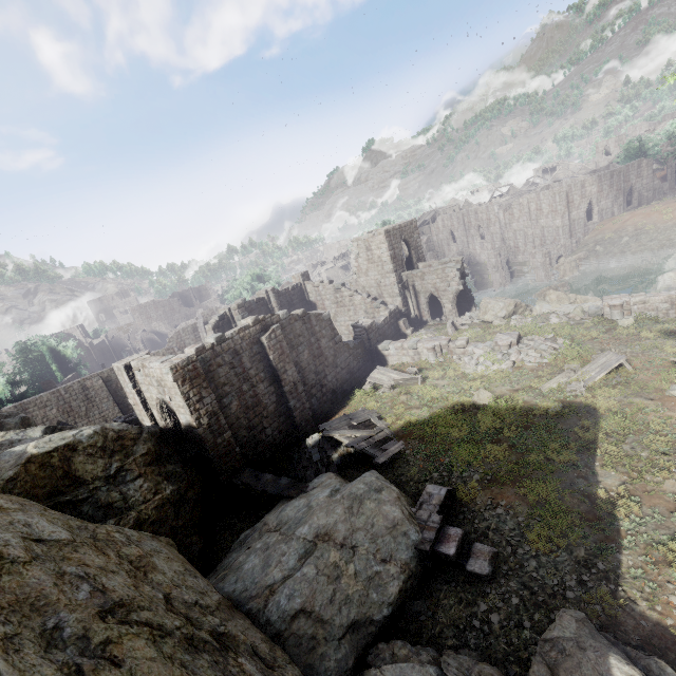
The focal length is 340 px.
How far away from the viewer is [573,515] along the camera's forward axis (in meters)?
9.64

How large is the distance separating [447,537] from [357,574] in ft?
9.06

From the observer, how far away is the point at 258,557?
408 inches

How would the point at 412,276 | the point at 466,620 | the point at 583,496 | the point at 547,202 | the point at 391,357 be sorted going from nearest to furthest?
the point at 466,620 → the point at 583,496 → the point at 391,357 → the point at 412,276 → the point at 547,202

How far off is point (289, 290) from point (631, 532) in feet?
94.1

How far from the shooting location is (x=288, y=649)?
8.27 meters

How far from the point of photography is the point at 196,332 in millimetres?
42938

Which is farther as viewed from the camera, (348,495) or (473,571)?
(348,495)

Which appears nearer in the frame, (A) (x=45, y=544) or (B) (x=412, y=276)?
(A) (x=45, y=544)

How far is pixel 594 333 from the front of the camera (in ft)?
62.8

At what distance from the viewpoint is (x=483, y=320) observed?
27.2m

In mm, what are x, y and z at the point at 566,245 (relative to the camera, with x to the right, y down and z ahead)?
(30784, -12441, 45500)

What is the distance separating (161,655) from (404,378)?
1763cm

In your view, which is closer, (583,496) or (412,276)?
(583,496)

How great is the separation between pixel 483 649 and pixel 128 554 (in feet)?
27.9

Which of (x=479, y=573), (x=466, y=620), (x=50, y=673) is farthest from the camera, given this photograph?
(x=479, y=573)

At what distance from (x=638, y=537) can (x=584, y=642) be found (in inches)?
162

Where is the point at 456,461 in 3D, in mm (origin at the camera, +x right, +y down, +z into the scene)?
(4557, 4719, 12961)

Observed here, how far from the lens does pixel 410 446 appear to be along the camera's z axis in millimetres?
15523

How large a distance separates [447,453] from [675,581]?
730 centimetres

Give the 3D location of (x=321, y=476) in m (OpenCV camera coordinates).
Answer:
(-0.68, 5.79, 14.09)

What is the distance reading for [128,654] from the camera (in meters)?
5.04

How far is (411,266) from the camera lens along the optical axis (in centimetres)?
3650
